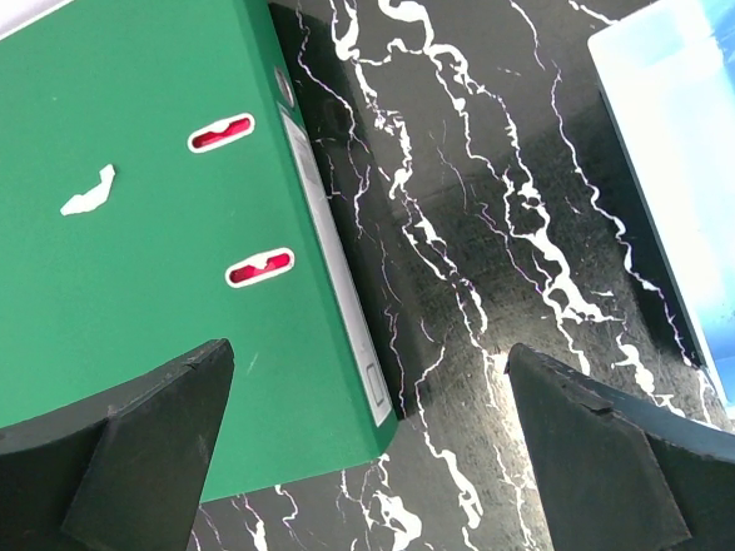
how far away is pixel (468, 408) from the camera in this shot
307 millimetres.
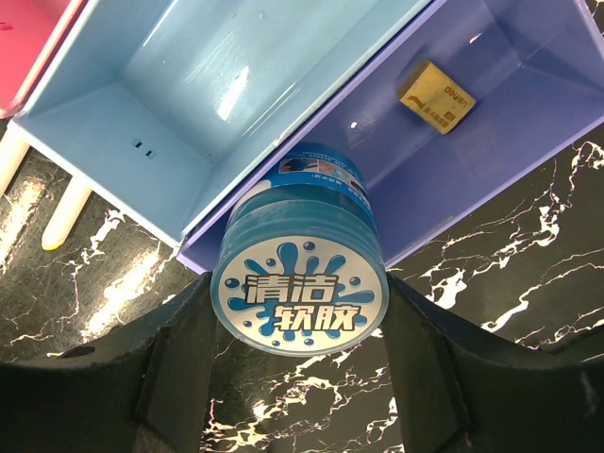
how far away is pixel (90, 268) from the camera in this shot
267 millimetres.
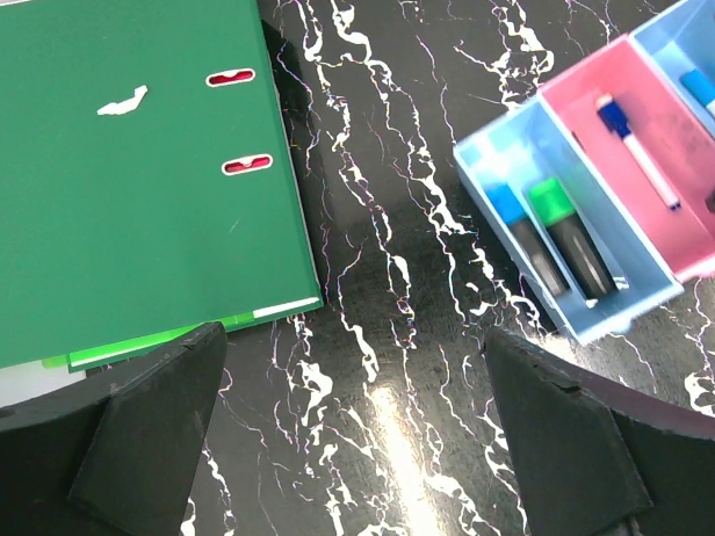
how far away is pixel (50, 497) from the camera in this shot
66 millimetres.
